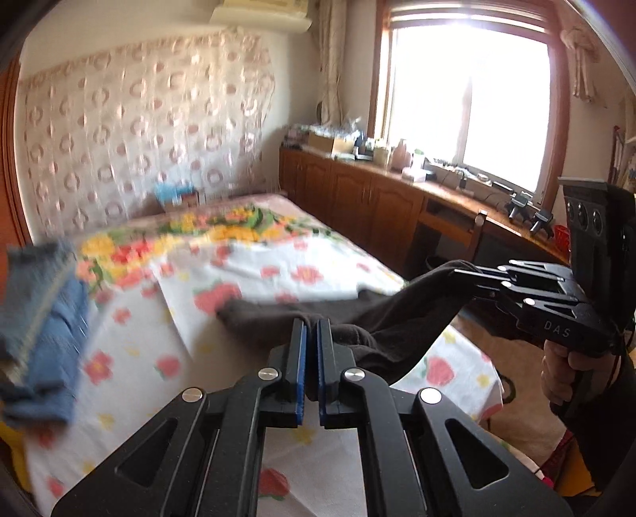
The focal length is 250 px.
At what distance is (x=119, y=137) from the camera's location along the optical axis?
4.102 feet

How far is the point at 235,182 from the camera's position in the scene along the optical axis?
2065mm

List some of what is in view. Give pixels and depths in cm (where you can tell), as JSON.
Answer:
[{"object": "dark brown pants", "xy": [398, 318]}, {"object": "flowered bed", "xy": [278, 263], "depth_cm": 47.5}]

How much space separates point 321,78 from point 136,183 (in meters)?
1.876

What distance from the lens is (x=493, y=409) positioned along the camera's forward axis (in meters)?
0.227

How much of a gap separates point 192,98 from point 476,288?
2.176 metres

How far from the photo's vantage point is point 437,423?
0.050 meters

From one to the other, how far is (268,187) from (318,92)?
1116 millimetres

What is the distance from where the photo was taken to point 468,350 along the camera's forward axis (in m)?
0.317

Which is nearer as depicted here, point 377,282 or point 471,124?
point 377,282

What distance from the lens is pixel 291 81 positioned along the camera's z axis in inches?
72.09

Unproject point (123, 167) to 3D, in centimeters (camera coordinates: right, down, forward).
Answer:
(-146.6, -78.8, 139.2)

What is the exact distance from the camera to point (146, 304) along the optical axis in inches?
13.58

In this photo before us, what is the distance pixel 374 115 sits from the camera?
5.604 feet

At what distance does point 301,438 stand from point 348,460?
55mm

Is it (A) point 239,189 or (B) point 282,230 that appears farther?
(A) point 239,189

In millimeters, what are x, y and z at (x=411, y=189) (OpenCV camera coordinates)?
(588, -456, 1306)

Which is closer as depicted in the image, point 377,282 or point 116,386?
point 116,386
